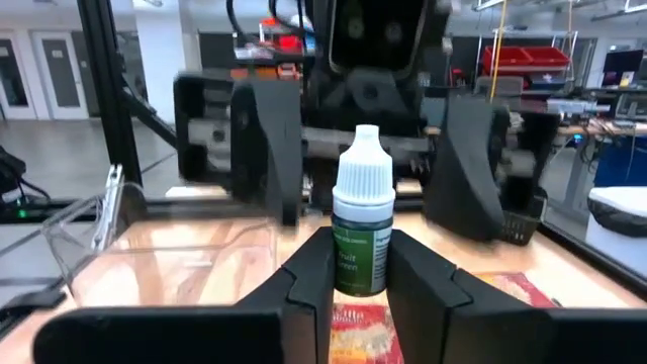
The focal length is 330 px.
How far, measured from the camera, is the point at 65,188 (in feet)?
9.466

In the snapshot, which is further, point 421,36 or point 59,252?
point 59,252

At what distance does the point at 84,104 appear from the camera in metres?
4.653

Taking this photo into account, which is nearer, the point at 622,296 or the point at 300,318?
the point at 300,318

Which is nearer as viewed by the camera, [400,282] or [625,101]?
[400,282]

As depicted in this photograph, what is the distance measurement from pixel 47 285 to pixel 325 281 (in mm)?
502

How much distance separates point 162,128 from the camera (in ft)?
1.843

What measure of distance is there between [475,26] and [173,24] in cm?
421.1

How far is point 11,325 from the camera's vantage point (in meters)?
0.353

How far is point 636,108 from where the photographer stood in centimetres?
422.2

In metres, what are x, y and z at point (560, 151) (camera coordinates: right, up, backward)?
(2.811, 0.381, -3.854)

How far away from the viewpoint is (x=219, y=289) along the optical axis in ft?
1.302

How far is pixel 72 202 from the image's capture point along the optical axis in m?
0.632

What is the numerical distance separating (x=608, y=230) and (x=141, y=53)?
535.1 centimetres

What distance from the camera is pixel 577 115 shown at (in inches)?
93.65

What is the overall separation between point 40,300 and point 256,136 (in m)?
0.412

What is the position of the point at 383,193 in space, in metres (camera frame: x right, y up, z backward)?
(0.017, -0.002, -0.093)

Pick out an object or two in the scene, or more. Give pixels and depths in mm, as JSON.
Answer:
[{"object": "small green dropper bottle", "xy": [363, 223], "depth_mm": 92}]
